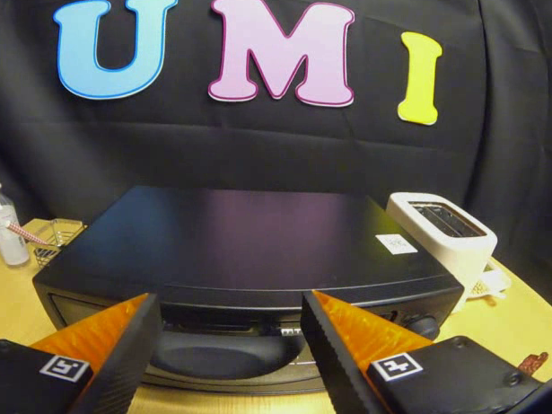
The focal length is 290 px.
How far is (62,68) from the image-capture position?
52.9cm

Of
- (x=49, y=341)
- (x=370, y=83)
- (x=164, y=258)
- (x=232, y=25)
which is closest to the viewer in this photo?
(x=49, y=341)

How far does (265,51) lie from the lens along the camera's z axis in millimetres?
604

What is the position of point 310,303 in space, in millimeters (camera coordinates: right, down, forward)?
(18, 54, 138)

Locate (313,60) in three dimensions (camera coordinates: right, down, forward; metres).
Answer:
(0.105, -0.400, 0.628)

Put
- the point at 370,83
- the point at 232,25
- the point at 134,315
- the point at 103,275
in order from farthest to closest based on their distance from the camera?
the point at 370,83 → the point at 232,25 → the point at 103,275 → the point at 134,315

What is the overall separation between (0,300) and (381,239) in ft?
1.832

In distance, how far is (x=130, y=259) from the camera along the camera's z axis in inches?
7.83

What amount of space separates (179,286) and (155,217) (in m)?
0.118

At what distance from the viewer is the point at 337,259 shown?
0.232 metres

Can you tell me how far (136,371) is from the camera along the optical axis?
0.301 ft

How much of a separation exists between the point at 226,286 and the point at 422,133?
78.1 centimetres

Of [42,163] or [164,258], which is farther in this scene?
[42,163]

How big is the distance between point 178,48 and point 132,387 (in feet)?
2.393

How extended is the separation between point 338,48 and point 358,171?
1.208ft

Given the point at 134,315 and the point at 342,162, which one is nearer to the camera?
the point at 134,315

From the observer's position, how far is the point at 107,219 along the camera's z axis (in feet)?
0.828

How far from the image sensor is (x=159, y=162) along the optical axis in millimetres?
682

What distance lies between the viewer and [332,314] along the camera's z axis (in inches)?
4.92

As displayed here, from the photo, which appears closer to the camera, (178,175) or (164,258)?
(164,258)

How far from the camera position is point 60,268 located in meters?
0.169

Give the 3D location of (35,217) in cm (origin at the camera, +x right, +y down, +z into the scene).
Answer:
(-72.7, 6.2, 68.2)

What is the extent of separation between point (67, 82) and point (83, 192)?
35.2cm
